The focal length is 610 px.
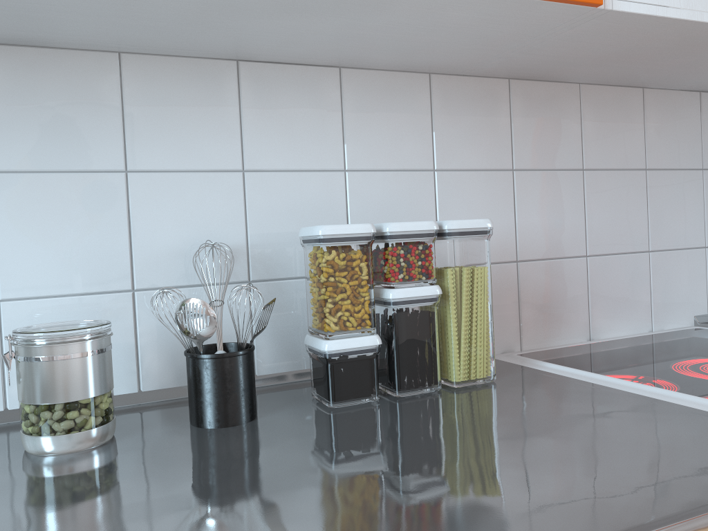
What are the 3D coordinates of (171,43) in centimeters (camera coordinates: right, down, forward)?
(-25, -33, 93)

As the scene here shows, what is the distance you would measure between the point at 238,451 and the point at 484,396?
38 centimetres

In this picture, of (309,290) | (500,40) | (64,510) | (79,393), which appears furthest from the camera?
(500,40)

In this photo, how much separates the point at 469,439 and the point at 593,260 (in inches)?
30.3

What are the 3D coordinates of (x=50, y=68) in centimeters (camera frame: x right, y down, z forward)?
(-43, -28, 91)

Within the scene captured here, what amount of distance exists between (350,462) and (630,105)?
1114mm

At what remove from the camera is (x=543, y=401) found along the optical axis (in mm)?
851

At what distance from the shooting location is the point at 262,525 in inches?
20.4

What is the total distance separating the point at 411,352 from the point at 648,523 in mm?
455

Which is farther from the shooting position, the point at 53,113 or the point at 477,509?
the point at 53,113

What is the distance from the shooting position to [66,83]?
922 mm

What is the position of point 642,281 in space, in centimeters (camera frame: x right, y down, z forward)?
(69, 5, 139)

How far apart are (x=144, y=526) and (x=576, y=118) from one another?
1163 millimetres

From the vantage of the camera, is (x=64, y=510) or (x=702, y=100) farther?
(x=702, y=100)

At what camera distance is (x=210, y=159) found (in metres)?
1.01

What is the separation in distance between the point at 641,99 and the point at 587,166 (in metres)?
0.23

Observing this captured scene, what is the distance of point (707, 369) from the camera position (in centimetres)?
99

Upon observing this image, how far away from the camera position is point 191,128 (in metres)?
0.99

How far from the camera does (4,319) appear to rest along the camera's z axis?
0.89 meters

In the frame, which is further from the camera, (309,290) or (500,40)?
(500,40)

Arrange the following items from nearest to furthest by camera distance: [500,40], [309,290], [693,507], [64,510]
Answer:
[693,507] < [64,510] < [309,290] < [500,40]

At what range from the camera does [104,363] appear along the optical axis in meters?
0.76
